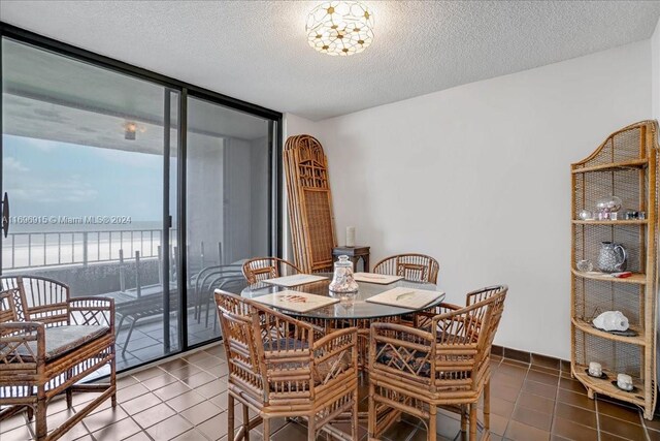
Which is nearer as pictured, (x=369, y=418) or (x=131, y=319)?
(x=369, y=418)

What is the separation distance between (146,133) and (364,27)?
7.00 feet

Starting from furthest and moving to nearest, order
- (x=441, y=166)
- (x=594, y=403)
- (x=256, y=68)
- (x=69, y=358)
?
(x=441, y=166)
(x=256, y=68)
(x=594, y=403)
(x=69, y=358)

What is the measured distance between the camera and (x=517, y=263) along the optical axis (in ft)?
9.87

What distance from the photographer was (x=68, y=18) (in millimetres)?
2176

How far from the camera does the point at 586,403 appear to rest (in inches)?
91.3

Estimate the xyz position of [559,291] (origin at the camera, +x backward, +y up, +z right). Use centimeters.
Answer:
(-281, -60, 192)

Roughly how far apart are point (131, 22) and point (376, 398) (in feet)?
9.03

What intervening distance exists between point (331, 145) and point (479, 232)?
2175 mm

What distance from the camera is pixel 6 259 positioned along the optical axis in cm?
231

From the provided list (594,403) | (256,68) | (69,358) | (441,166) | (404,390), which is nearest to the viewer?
(404,390)

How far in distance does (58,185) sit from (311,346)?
235 centimetres

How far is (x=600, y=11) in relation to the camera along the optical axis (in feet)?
6.93

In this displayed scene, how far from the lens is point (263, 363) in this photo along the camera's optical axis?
57.6 inches

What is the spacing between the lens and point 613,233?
255 centimetres

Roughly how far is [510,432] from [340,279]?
53.8 inches

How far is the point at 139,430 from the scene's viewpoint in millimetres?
2057

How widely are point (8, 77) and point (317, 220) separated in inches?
114

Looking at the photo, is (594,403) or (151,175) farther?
(151,175)

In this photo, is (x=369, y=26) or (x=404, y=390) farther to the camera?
(x=369, y=26)

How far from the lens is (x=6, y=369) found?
5.82ft

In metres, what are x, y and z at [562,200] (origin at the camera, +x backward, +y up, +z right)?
(-2.80, 0.16, 1.94)

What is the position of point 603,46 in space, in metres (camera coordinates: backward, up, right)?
(-2.56, 1.32, 2.09)
